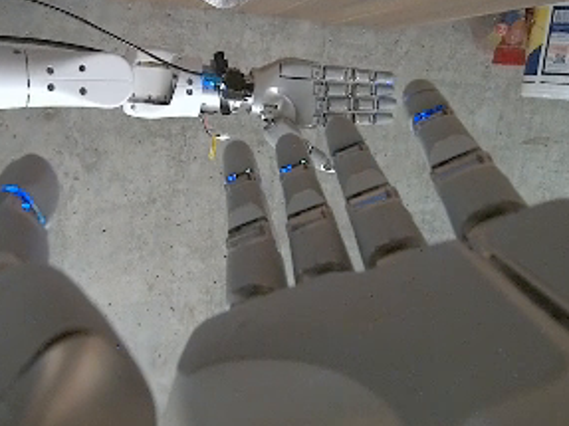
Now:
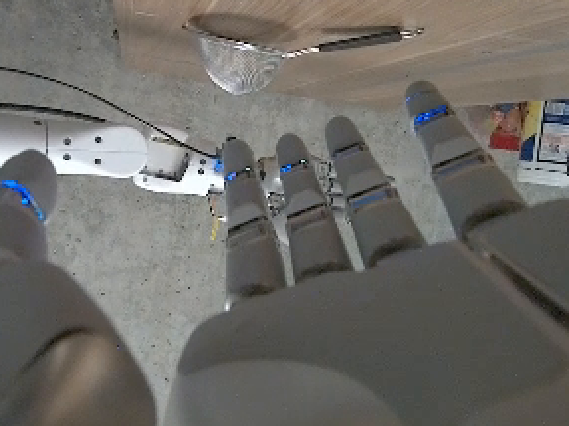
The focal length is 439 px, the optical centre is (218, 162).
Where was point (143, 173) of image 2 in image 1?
[132, 100]
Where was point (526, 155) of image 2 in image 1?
[530, 69]
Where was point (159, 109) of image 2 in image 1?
[148, 40]
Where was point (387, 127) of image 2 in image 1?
[387, 48]
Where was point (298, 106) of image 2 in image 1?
[293, 29]
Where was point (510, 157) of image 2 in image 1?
[514, 72]
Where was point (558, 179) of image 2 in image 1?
[563, 91]
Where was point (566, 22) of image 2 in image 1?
out of view
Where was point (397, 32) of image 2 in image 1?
out of view
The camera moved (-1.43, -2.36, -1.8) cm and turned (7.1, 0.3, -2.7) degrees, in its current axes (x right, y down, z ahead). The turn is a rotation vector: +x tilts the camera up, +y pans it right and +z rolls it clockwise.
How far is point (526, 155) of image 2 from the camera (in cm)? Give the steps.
Match in image 1: (530, 69)
Lens distortion: small, but non-square pixels can throw off triangulation
Depth by eye ≈ 108.4 cm
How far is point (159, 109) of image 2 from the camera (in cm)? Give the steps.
Match in image 1: (148, 40)
Lens distortion: small, but non-square pixels can throw off triangulation
Depth by eye ≈ 108.7 cm
